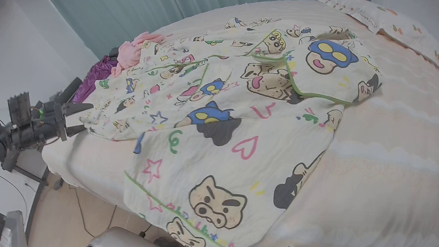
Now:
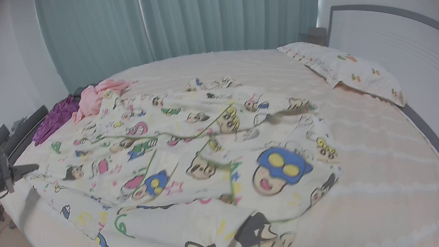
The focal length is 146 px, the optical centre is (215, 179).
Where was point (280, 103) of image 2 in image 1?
[322, 28]
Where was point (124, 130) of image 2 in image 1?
[172, 61]
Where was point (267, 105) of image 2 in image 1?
[309, 30]
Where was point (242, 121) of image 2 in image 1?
[288, 43]
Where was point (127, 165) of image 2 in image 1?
[180, 79]
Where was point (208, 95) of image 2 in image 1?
[248, 29]
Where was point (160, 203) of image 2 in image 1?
[220, 96]
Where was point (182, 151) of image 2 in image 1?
[234, 63]
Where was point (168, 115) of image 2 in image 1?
[212, 44]
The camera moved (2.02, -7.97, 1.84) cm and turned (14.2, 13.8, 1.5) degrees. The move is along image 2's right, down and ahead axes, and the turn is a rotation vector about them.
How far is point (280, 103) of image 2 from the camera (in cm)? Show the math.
Same point in image 1: (322, 28)
Lens distortion: too large to triangulate
Depth by eye ≈ 21.0 cm
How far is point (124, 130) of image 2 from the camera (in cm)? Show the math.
Same point in image 1: (172, 61)
Lens distortion: too large to triangulate
Depth by eye ≈ 25.2 cm
